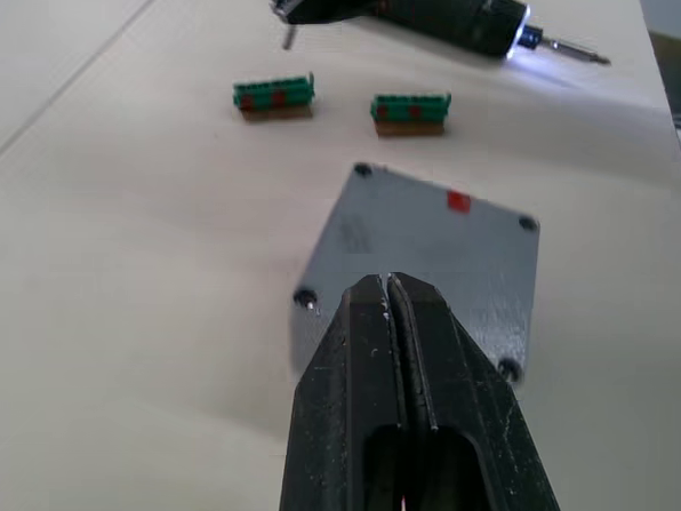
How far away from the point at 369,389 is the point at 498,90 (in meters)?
0.28

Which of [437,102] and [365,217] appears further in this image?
[437,102]

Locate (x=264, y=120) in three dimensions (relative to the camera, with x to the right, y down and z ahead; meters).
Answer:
(-0.043, -0.077, 0.255)

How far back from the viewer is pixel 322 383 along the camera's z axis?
0.06 m

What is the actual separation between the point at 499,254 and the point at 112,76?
9.55 inches

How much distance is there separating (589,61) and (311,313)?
30.6 cm

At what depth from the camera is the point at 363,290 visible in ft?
0.27

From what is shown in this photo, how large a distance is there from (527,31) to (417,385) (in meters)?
0.31

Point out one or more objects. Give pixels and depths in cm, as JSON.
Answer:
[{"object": "electric screwdriver", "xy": [467, 20], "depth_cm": 29.0}]

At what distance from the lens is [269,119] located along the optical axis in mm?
256

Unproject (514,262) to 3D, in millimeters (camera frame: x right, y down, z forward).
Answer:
(60, 2, 152)

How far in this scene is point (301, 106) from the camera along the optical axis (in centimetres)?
26.3

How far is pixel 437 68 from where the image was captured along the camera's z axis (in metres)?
0.30

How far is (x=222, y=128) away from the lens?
248mm

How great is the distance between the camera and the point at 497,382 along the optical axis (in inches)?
2.48

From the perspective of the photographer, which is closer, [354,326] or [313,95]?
[354,326]

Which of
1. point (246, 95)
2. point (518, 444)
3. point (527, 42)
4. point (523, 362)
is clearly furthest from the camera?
point (527, 42)

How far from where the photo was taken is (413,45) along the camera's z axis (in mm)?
307
